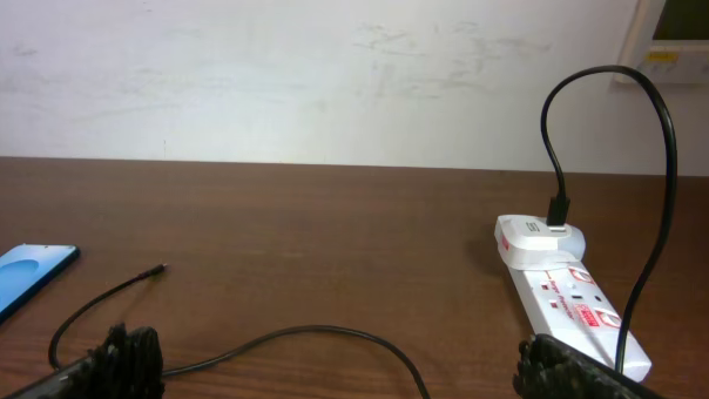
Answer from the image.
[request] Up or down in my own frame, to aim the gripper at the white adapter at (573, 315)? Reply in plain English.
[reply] It's down.
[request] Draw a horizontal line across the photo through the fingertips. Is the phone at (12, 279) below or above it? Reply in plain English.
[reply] The phone at (12, 279) appears above the fingertips in the photo.
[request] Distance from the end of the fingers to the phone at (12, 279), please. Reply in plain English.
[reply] roughly 16.7 inches
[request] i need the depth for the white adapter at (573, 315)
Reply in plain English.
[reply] Its depth is about 11.9 inches.
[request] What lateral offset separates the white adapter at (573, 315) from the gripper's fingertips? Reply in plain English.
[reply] Looks like 7.1 inches right.
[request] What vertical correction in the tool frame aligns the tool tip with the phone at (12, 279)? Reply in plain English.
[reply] Move the gripper 5.6 inches down.
